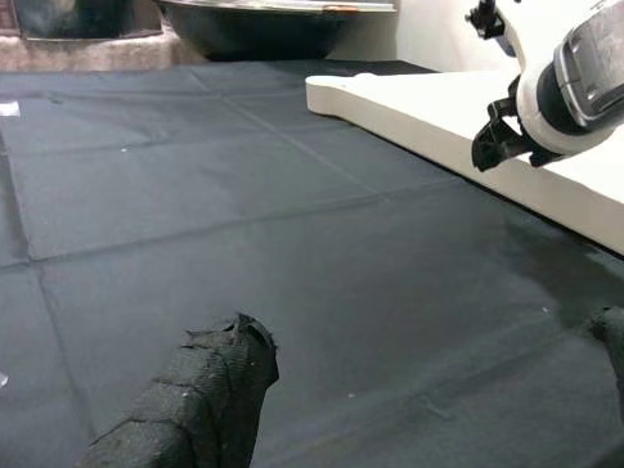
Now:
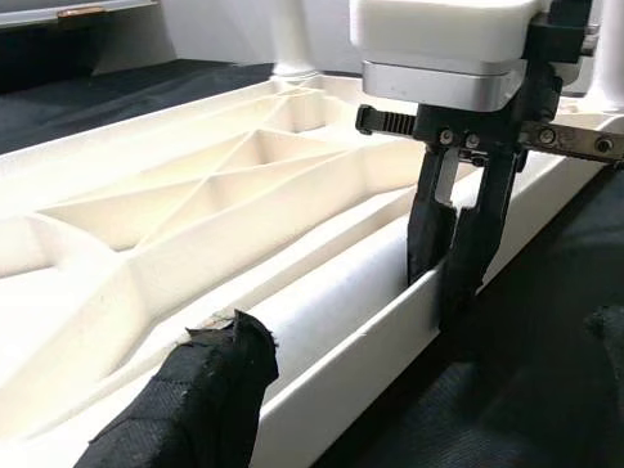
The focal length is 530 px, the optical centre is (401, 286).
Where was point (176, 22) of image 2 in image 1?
[407, 30]
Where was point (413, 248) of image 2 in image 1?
moved
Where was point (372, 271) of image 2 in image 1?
moved
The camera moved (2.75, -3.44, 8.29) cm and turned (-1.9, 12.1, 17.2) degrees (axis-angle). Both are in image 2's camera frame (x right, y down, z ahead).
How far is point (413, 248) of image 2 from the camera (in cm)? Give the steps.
Same point in image 1: it moved, so can't triangulate
Estimated depth ≈ 21.6 cm
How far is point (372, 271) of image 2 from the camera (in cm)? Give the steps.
Same point in image 1: it moved, so can't triangulate
Estimated depth ≈ 20.7 cm
